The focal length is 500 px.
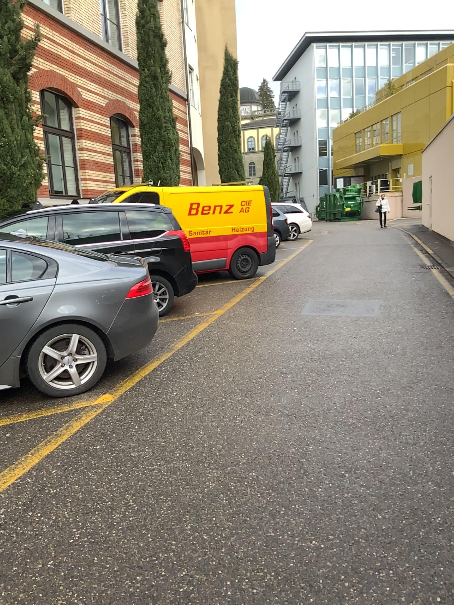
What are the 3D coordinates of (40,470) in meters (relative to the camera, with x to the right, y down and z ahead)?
(-1.12, 1.05, 3.02)

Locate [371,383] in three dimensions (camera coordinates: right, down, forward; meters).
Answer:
(1.21, 0.72, 4.18)

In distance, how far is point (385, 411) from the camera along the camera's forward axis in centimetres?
364

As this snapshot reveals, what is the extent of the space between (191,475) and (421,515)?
1232mm

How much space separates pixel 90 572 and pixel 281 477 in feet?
3.69

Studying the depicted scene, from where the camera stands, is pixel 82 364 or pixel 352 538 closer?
pixel 352 538

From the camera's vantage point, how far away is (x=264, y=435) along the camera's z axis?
11.0 feet

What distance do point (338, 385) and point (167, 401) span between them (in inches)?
55.8

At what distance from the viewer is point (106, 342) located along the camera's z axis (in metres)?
4.39

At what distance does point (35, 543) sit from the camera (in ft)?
7.75

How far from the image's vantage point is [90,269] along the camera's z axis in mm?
4707

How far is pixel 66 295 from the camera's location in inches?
163

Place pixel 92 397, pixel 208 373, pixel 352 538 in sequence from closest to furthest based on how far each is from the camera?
pixel 352 538 < pixel 92 397 < pixel 208 373

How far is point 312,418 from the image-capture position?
3.59m

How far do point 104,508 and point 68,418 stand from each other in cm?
126

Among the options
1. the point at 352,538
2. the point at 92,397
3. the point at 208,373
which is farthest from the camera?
the point at 208,373

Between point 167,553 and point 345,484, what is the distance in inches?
40.5

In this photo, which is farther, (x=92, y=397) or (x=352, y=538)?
(x=92, y=397)

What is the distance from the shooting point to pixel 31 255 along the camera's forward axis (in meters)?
4.65

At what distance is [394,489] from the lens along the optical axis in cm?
267

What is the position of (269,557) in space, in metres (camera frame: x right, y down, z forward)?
(0.19, 1.16, 2.22)

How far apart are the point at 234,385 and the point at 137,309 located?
3.58ft
